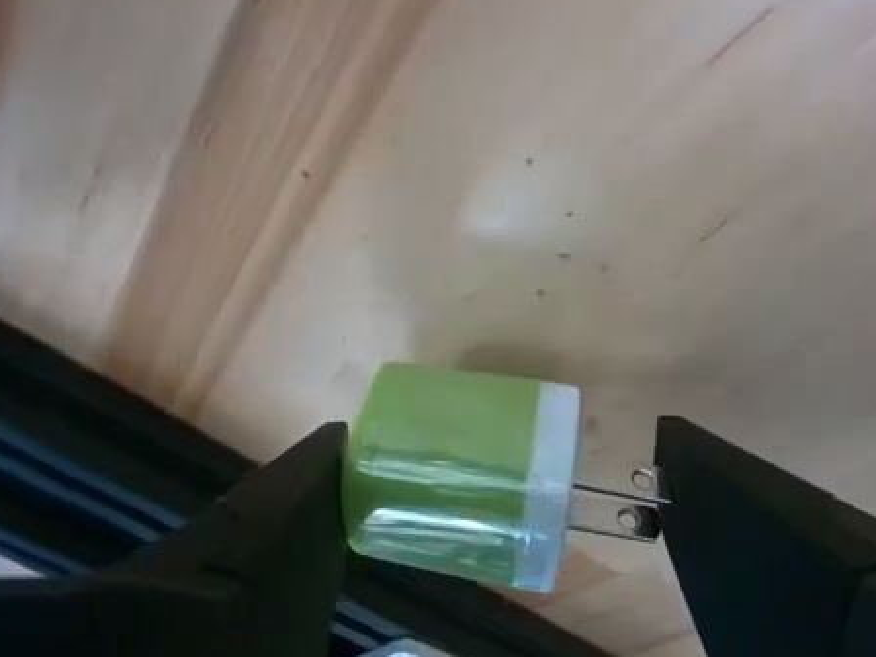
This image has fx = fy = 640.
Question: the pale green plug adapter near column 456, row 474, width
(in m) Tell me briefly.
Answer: Something like 0.033 m.

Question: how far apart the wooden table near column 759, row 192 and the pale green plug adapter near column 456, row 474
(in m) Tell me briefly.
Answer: Just about 0.058 m.

